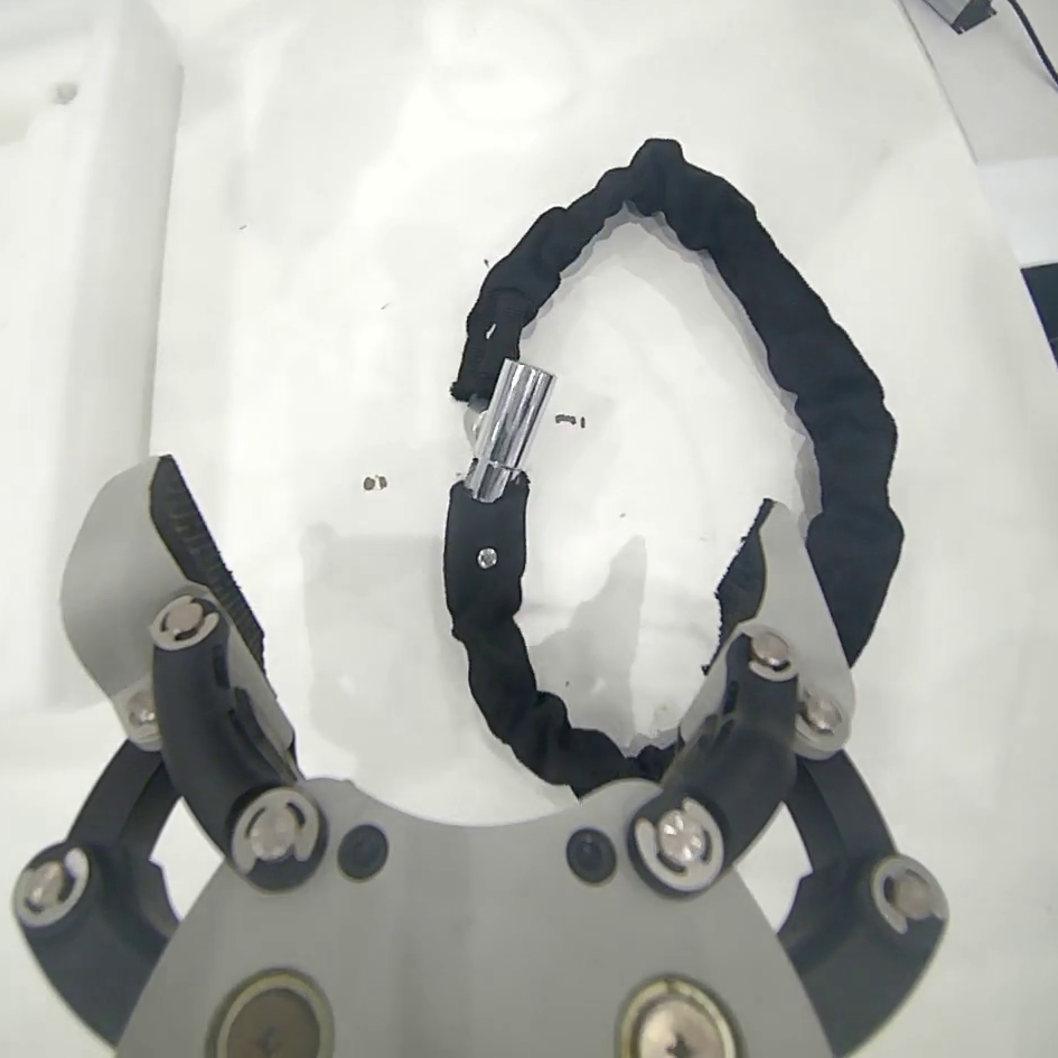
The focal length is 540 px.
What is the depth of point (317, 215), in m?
0.239
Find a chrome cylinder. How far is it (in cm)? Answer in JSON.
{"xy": [508, 423], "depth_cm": 18.1}
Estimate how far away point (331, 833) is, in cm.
6.0
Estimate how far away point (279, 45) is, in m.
0.258
